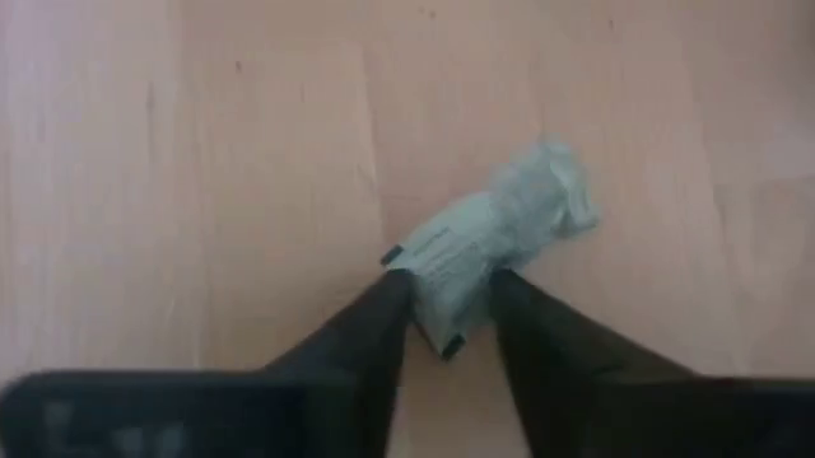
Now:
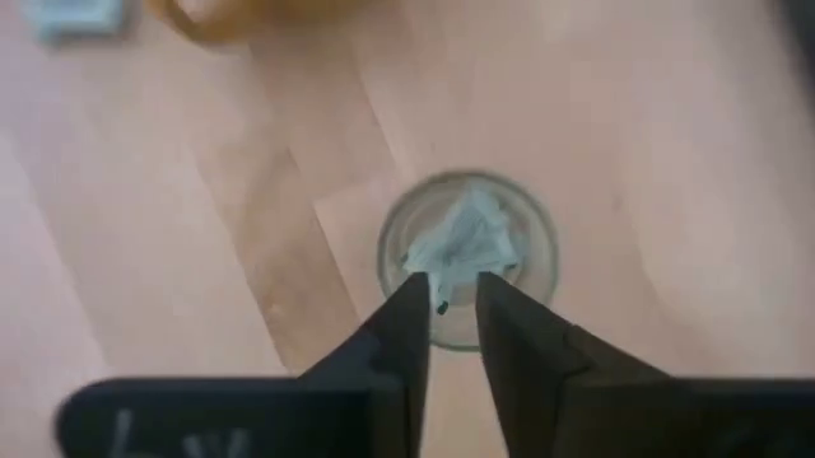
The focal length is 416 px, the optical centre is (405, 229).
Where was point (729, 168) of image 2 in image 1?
out of view
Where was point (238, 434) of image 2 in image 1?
on the gripper
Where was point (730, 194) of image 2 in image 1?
out of view
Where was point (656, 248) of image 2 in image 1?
out of view
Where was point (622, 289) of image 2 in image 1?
out of view
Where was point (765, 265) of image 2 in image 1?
out of view
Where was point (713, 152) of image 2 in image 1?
out of view
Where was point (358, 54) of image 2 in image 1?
out of view
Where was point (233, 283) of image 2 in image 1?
hidden
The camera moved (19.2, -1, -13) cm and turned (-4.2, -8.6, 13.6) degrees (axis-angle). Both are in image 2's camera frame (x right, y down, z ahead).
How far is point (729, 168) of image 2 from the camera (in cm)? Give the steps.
In image 1: out of view, so can't triangulate
Estimated depth ≈ 19.3 cm
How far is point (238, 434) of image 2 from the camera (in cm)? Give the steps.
In image 1: it moves with the camera, so can't triangulate
Estimated depth ≈ 3.7 cm
